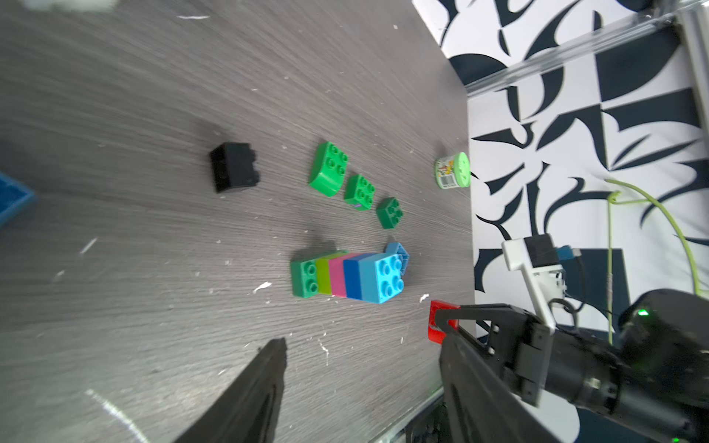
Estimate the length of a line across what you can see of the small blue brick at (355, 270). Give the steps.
Real span ≈ 3.7 cm
Opposite edges: (347, 297), (360, 255)
Span in pixels = √((360 − 347)² + (297 − 255)²) = 44 px
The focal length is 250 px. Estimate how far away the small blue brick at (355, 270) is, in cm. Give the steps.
Depth = focal length × real span / span in pixels = 250 × 3.7 / 44 = 21.0 cm
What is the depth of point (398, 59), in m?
0.45
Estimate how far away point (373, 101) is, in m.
0.38
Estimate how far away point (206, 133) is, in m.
0.20
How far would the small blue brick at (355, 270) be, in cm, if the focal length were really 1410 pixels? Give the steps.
Depth = focal length × real span / span in pixels = 1410 × 3.7 / 44 = 118.6 cm
